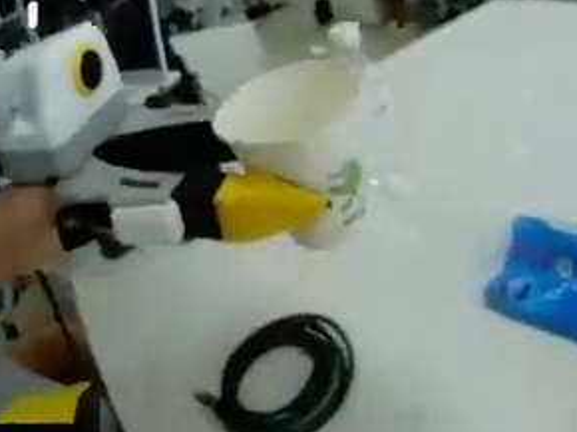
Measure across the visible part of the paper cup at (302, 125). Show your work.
True size: about 8.5 cm
Edge pixels: (264, 74), (364, 208)
Apparent size = sqrt((364 - 264)^2 + (208 - 74)^2) = 167 px
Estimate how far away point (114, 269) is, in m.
0.492
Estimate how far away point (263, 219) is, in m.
0.178
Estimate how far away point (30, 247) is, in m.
0.199
